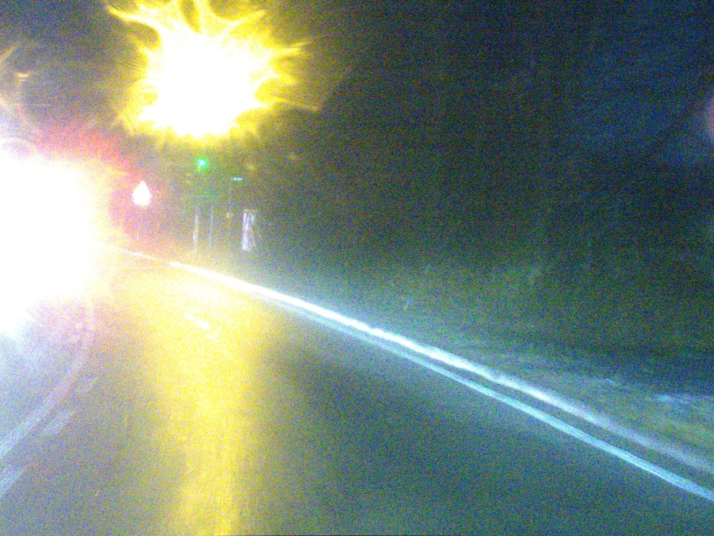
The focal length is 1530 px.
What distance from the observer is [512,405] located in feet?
43.7

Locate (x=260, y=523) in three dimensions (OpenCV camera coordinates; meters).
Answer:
(-0.51, 1.33, 8.03)

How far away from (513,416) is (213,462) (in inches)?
138

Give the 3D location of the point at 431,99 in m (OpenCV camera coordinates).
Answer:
(1.44, -3.22, 29.44)

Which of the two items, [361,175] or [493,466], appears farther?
[361,175]

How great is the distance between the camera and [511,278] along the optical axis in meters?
26.1

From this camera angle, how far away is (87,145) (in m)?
70.4

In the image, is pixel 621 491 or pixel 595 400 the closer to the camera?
pixel 621 491

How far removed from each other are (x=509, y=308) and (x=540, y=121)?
334 cm

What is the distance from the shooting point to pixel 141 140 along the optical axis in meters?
70.8

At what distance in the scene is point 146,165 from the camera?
70.9 meters

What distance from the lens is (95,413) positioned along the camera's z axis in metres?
13.0

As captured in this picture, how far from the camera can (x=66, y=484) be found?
920 cm

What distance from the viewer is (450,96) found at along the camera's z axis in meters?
25.9

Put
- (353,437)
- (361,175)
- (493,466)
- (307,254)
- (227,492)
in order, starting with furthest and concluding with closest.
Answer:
(307,254) → (361,175) → (353,437) → (493,466) → (227,492)

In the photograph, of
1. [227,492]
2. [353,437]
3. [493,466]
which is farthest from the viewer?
[353,437]

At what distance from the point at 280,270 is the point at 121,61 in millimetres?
31702

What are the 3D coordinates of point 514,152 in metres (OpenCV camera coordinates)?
(2.66, -1.94, 25.83)

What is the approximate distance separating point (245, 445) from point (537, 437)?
2205mm

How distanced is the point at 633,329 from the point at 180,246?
1869 inches

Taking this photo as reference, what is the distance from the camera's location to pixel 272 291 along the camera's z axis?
3363 cm

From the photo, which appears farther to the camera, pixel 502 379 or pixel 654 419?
pixel 502 379

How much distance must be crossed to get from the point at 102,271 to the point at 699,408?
60316 millimetres
